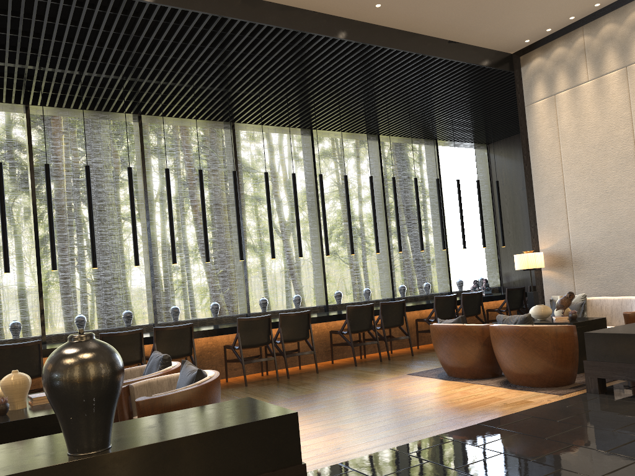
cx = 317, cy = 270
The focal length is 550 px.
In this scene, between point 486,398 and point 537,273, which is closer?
point 486,398

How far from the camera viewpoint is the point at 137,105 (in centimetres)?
785

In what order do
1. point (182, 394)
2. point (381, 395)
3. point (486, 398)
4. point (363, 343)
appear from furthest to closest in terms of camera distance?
1. point (363, 343)
2. point (381, 395)
3. point (486, 398)
4. point (182, 394)

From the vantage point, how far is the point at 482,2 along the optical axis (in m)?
6.27

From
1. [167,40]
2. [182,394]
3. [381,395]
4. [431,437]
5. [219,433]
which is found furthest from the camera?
[167,40]

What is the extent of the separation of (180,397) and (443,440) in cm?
175

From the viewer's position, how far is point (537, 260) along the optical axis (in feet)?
24.0

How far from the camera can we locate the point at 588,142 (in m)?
6.93

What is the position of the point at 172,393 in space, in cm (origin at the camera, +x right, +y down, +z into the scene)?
(-85, 72, 321)

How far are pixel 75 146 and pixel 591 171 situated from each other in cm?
1818

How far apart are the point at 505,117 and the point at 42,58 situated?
7652 millimetres

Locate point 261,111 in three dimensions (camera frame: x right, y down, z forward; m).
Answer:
(-0.87, -2.49, 8.60)

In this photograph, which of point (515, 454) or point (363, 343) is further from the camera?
point (363, 343)

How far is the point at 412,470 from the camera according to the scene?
10.3ft

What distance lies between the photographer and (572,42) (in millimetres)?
7050

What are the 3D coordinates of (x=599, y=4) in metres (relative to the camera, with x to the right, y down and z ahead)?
(3.38, -3.18, 6.57)

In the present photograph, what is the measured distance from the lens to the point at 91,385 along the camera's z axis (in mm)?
2115

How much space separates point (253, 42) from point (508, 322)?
419cm

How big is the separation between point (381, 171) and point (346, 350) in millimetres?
3848

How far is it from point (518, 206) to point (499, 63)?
176 inches

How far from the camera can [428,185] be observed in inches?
441

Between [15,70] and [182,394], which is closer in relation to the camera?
[182,394]

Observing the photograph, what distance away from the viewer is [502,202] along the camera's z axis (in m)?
11.9
